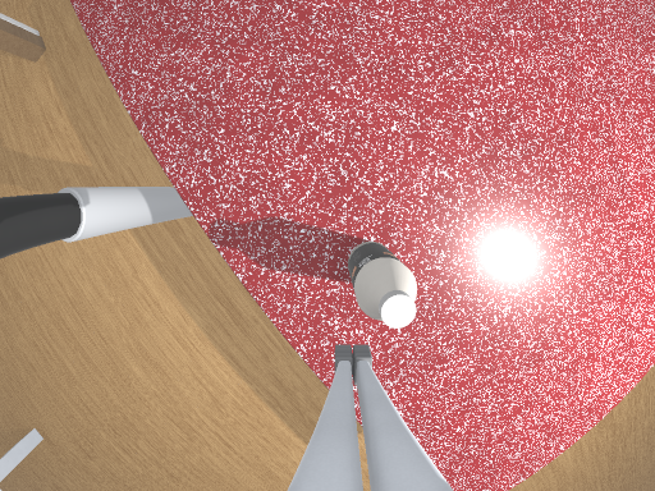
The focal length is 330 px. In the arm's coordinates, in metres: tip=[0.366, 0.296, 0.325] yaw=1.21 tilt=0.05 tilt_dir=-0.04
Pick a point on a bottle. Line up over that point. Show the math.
Bottle: pixel (383, 283)
Spot straight below the gripper: (336, 252)
Offset right in the image ≈ 0.038 m
Offset up in the image ≈ -0.001 m
Image right, in the arm's axes = (cos(yaw), sin(yaw)) = (cos(1.21), sin(1.21)) = (0.353, 0.936)
Image up, in the arm's axes = (-sin(yaw), cos(yaw)) = (-0.936, 0.353)
Move = offset right * image right + offset up * image up = 0.038 * (0.353, 0.936) + (-0.001) * (-0.936, 0.353) = (0.014, 0.035) m
New position = tip + move = (0.366, 0.296) + (0.014, 0.035) = (0.380, 0.331) m
Length of the move = sqrt(0.014^2 + 0.035^2) = 0.038 m
Lined up to begin with (within 0.02 m)? 0.038 >= 0.02, so no
